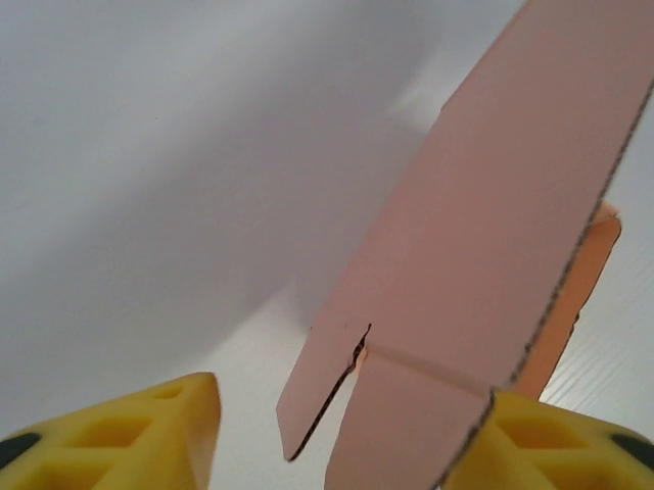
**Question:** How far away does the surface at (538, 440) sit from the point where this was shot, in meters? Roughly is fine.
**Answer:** 0.07

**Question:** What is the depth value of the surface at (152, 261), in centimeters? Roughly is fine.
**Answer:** 23

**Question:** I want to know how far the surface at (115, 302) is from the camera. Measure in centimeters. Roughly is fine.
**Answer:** 22

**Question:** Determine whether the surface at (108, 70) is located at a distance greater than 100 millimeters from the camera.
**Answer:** yes

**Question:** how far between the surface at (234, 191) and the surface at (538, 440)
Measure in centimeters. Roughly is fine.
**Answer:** 21

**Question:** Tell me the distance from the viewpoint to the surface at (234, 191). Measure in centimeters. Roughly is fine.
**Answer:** 24

